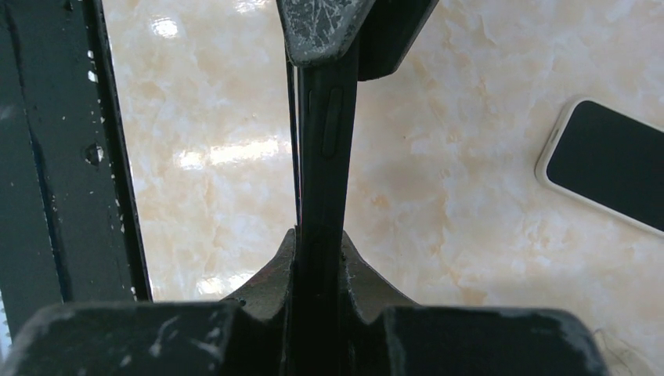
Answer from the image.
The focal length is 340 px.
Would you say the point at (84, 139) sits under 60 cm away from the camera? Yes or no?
Yes.
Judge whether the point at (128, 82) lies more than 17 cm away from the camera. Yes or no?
Yes.
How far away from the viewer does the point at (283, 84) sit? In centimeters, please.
Approx. 27.8 cm.
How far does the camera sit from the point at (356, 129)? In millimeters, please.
Approx. 279 mm.
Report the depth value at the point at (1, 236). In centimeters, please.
Approx. 28.9 cm.
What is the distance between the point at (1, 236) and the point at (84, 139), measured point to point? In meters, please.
Approx. 0.111 m.
